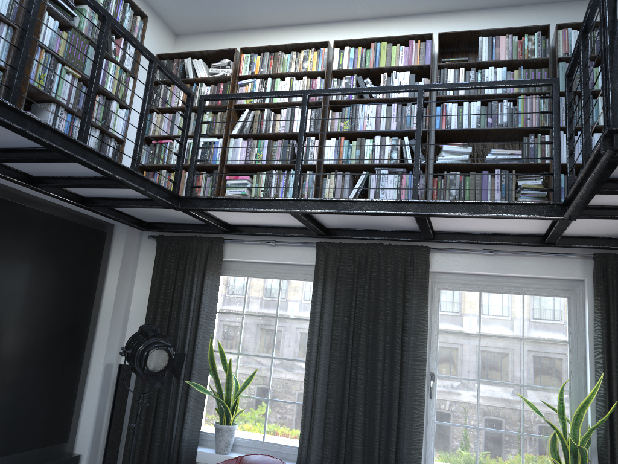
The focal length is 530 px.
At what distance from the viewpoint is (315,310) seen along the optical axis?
14.3 ft

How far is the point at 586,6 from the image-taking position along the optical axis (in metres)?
4.44

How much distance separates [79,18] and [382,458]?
3904mm

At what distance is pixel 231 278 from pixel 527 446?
2.74 metres

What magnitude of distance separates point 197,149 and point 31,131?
4.99 ft

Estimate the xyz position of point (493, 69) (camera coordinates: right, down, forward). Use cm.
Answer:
(147, -113, 426)

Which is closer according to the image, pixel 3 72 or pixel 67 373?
pixel 3 72

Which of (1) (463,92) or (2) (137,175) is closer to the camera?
(2) (137,175)

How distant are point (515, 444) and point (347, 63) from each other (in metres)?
3.30

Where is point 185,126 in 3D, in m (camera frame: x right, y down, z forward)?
(-0.94, -0.64, 4.07)

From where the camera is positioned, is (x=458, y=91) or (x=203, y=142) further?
(x=203, y=142)

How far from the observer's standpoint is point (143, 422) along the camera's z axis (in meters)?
4.52

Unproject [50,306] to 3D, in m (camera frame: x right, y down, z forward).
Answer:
(-2.02, 0.74, 4.18)

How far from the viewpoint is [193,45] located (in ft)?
18.1

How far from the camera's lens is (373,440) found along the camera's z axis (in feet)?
13.0

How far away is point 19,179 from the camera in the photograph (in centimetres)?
366

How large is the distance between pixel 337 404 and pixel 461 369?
1003 mm

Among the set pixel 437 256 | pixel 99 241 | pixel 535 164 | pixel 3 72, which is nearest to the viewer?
pixel 3 72

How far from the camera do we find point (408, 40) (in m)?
4.59

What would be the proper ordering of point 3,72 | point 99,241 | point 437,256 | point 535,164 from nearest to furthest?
point 3,72 → point 535,164 → point 437,256 → point 99,241

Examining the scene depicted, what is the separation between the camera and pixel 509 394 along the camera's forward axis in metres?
4.02

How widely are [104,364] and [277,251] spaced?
5.84 ft

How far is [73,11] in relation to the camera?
377cm
